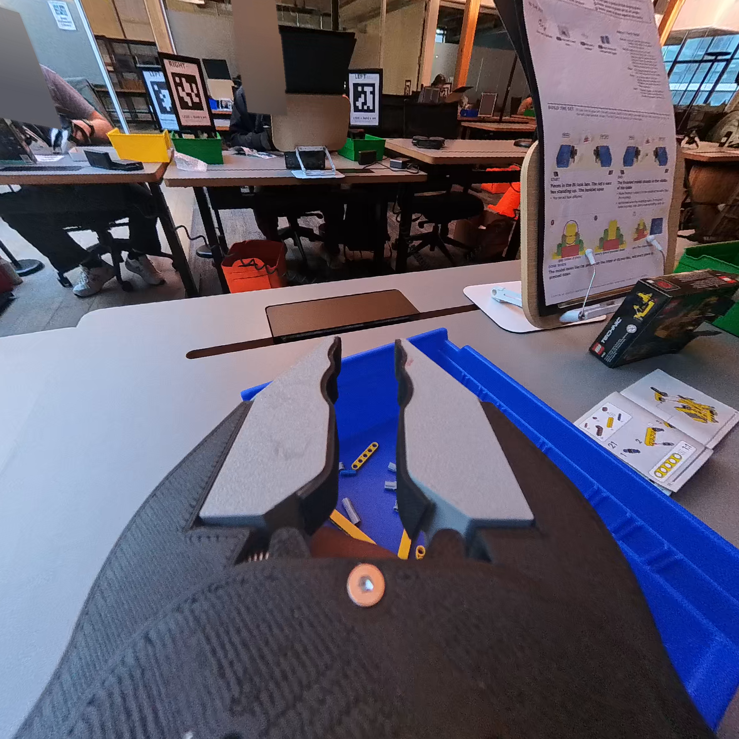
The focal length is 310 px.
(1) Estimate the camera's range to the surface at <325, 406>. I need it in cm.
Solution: 9.2 cm from the camera.
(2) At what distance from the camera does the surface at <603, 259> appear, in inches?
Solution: Approximately 17.6 in.
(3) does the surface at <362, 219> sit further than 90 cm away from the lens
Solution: yes
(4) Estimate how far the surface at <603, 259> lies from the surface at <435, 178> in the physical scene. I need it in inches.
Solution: Close to 65.7 in.
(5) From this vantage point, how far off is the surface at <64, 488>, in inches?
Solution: I'd estimate 11.2 in.
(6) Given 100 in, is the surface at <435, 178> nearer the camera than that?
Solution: yes
